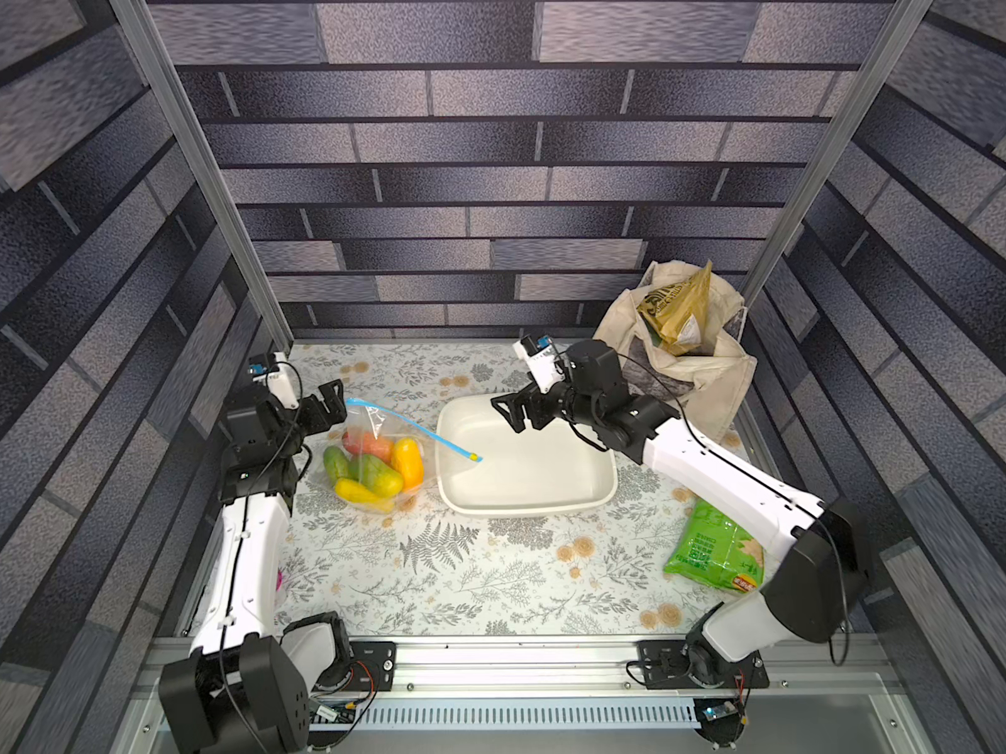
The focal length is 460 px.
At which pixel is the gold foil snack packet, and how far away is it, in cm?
(672, 313), 94.8 cm
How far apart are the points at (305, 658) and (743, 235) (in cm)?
115.9
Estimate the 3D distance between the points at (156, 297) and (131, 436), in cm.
23.7
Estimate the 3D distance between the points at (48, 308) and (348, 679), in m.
0.684
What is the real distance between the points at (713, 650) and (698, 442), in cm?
33.9
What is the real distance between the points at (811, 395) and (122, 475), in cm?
125.7
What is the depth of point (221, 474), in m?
0.983
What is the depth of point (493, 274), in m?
1.124
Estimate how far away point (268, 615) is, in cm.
44.7
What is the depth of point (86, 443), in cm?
64.0
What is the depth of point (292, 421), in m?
0.679
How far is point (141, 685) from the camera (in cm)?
75.0
